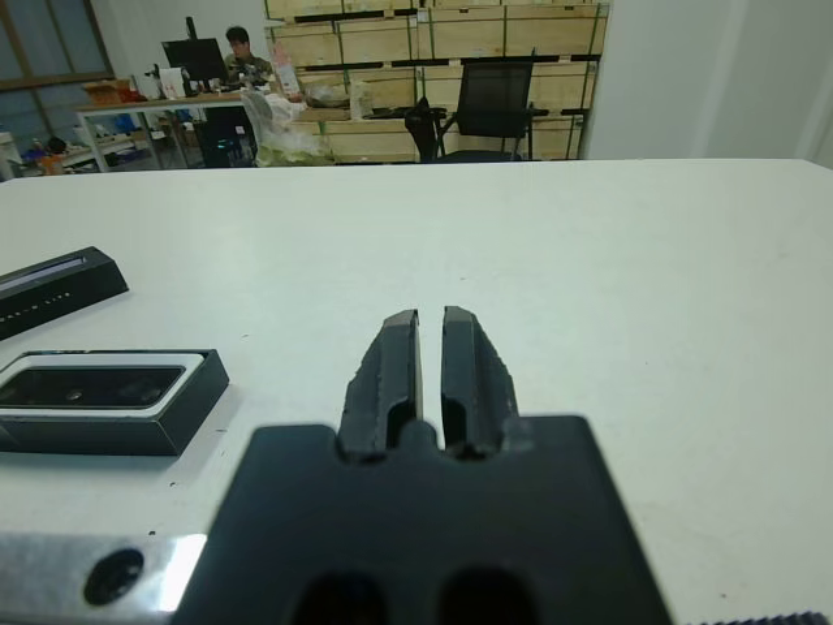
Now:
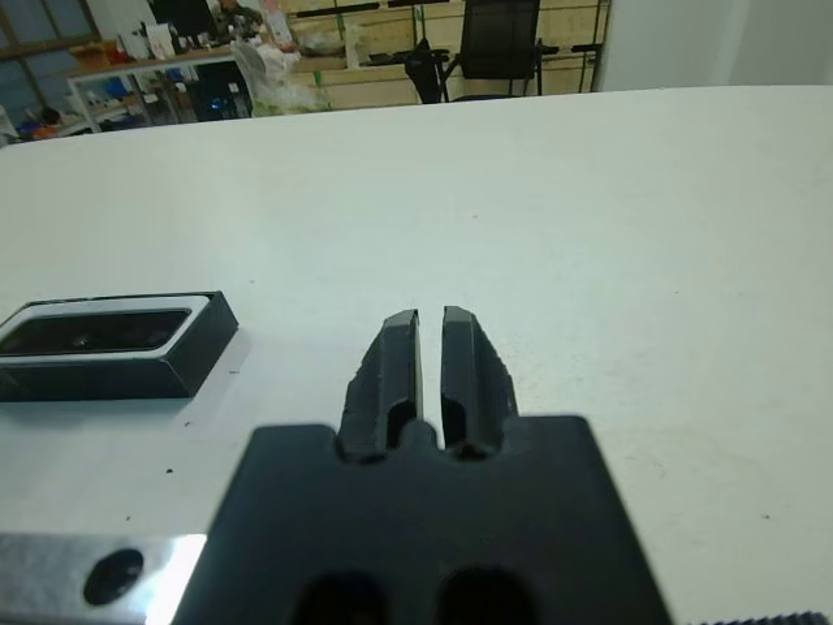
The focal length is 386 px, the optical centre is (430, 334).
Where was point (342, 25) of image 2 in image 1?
[348, 80]
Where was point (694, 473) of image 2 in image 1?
[654, 550]
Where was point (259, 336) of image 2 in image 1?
[249, 393]
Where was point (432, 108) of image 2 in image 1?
[428, 168]
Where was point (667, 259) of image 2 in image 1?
[637, 331]
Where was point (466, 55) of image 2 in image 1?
[463, 113]
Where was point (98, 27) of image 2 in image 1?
[112, 66]
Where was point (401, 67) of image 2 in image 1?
[401, 121]
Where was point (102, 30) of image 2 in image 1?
[116, 69]
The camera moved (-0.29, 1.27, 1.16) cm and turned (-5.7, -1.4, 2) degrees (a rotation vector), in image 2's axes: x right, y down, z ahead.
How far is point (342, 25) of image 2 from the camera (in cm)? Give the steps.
Match in image 1: (348, 80)
Lens distortion: small
Without the rotation = (348, 80) rotated by (5.7, 1.4, -2) degrees = (342, 26)
Disparity in y = 26 - 25 = 1 px, too small to triangulate
Estimated depth ~ 248.0 cm
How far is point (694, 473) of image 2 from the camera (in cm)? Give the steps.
Match in image 1: (654, 550)
Lens distortion: small
Without the rotation = (654, 550) rotated by (5.7, 1.4, -2) degrees = (662, 497)
Disparity in x = 662 - 694 = -32 px
Pixels from centre = 662 - 430 = 232 px
Depth = (focal length * move right - pixels from centre * move ahead) / disparity = (386 * (-0.29) - 232 * 1.16) / (-32) = (-111.94 - 269.12) / (-32) = -381.06 / (-32) = 11.9 cm
